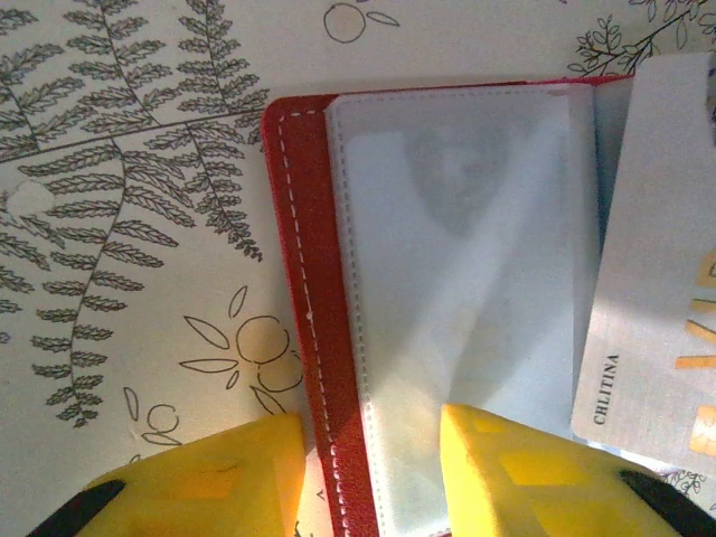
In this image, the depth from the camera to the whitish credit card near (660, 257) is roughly 9.5cm.
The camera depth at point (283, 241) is 8.3cm.
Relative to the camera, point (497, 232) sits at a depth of 9.1cm.
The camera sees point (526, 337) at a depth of 9.6cm.
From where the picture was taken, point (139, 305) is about 8.3cm away.
